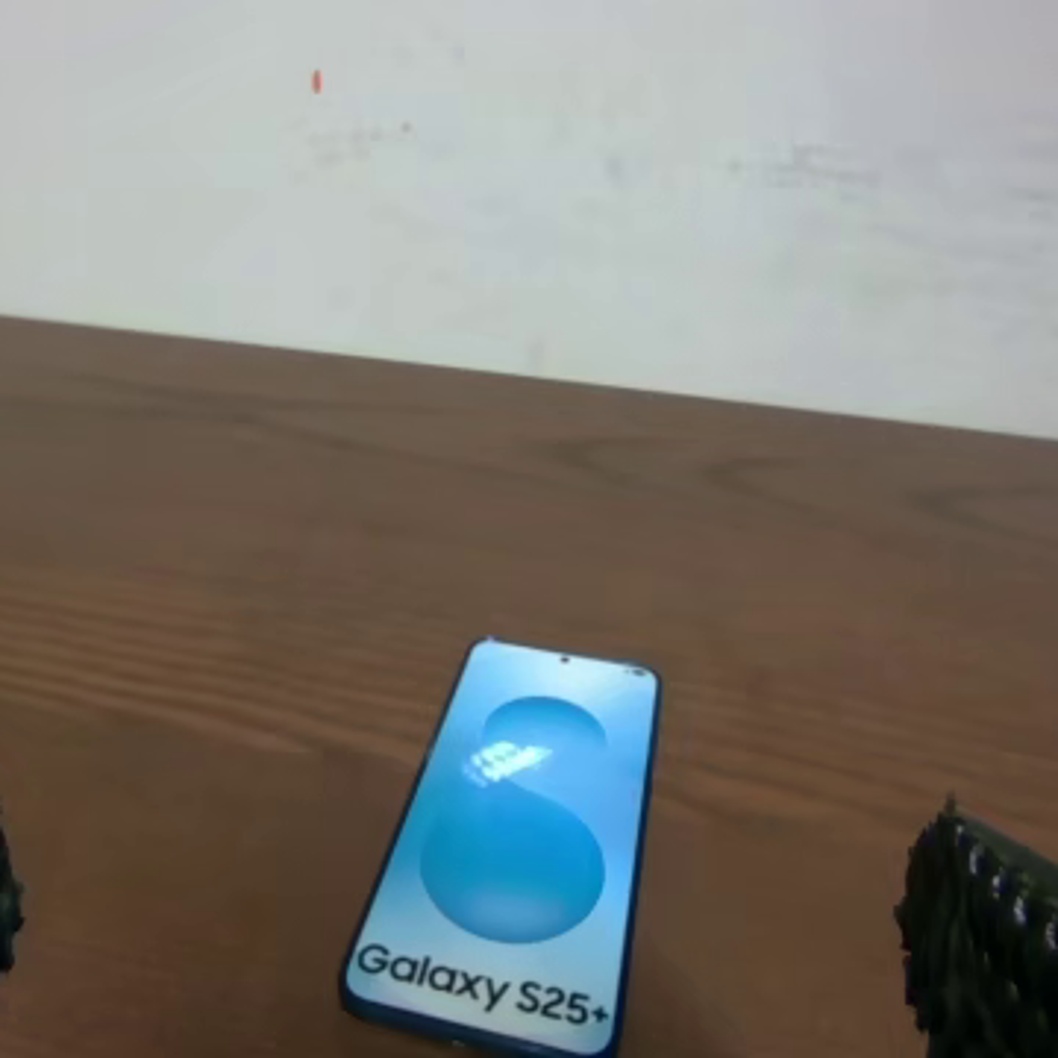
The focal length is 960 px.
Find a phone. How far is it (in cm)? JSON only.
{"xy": [486, 953], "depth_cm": 26.1}
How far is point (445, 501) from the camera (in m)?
0.48
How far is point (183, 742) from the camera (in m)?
0.33
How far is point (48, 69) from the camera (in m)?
0.56
